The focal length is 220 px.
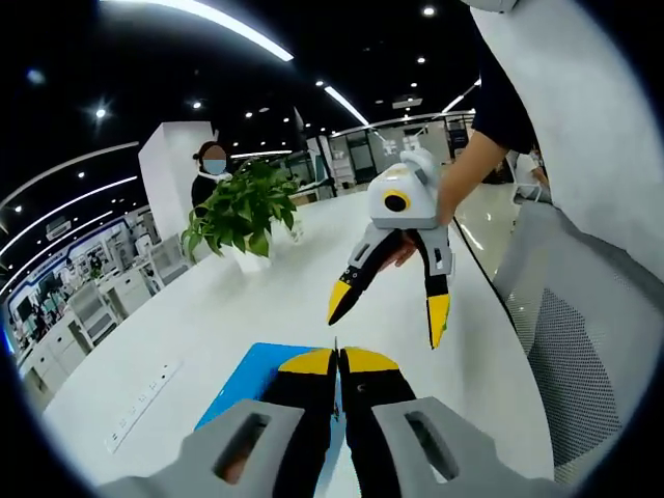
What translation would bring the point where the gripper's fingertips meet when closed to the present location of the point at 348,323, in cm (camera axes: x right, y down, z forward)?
(1.6, 6.3, 23.4)

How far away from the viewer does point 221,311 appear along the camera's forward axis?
48.0 cm

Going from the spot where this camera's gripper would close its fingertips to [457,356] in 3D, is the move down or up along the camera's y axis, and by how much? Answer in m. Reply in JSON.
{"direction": "down", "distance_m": 0.076}

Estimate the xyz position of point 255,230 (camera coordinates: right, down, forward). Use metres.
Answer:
(-0.220, -0.052, 0.568)

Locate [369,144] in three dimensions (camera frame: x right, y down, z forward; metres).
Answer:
(0.881, -2.779, 5.288)

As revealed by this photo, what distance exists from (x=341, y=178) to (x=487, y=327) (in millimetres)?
5922

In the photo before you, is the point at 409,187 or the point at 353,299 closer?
the point at 409,187

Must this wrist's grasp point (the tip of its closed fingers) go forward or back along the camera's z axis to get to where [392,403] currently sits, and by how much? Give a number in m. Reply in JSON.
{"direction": "back", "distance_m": 0.058}

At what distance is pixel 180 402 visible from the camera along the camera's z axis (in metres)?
0.220

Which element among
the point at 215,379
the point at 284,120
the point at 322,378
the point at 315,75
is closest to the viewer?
the point at 322,378

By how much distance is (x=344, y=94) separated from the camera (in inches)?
150.97

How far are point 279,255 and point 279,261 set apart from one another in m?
0.065

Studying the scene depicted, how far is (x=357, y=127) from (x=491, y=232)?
4.559 meters

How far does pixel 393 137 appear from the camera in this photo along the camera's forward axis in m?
5.111

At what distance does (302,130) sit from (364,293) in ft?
5.842

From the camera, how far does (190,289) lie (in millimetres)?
679

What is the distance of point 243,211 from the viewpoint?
507mm

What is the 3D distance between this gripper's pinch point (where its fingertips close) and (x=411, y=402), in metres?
0.064

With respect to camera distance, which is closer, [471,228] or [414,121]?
[471,228]

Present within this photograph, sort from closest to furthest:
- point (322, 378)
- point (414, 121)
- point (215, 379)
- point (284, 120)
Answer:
point (322, 378)
point (215, 379)
point (284, 120)
point (414, 121)

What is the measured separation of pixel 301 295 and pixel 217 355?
0.225 meters

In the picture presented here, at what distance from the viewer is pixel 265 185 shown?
57.5 centimetres

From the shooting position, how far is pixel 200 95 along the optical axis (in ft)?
7.207

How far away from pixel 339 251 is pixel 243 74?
3271 mm

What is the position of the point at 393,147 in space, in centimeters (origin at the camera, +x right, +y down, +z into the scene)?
(151.1, -269.6, 522.1)

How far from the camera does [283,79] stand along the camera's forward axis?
2.712 m
